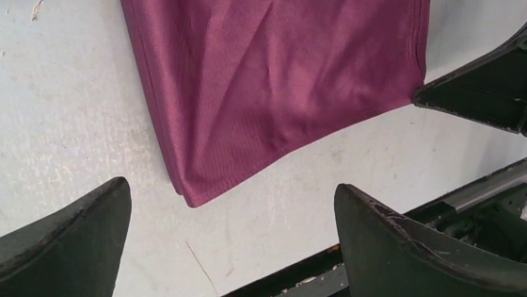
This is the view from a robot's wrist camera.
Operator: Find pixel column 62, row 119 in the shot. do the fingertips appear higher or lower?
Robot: Lower.
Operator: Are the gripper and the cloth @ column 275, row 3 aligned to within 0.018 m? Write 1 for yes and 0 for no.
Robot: 0
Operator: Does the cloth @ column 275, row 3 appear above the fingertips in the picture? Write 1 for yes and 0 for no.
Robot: 1.
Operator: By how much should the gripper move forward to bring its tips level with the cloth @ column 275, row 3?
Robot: 0.155 m.
